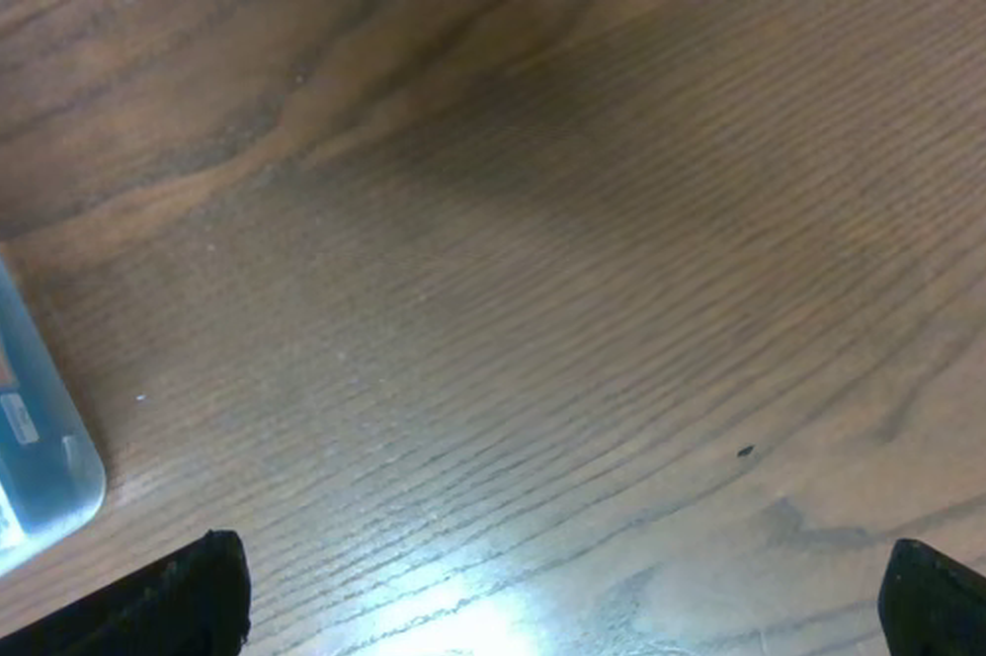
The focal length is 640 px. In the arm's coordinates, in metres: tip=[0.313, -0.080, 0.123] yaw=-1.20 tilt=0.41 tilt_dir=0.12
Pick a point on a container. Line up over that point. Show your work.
Container: at (18, 457)
Where the gripper would land: (524, 439)
Gap right in the image ~ -0.150 m
Gap up in the image ~ 0.000 m
Image right, in the arm's axes = (cos(yaw), sin(yaw)) = (cos(-1.20), sin(-1.20)) = (0.362, -0.932)
Image up, in the arm's axes = (-sin(yaw), cos(yaw)) = (0.932, 0.362)
Move = gap right * image right + gap up * image up = -0.150 * (0.362, -0.932) + 0.000 * (0.932, 0.362) = (-0.054, 0.140) m
Goal = tip + move = (0.313, -0.080) + (-0.054, 0.140) = (0.259, 0.060) m
Length of the move = sqrt((-0.054)**2 + 0.140**2) = 0.150 m
Lined up before moving (within 0.02 m)? 0.150 >= 0.02, so no
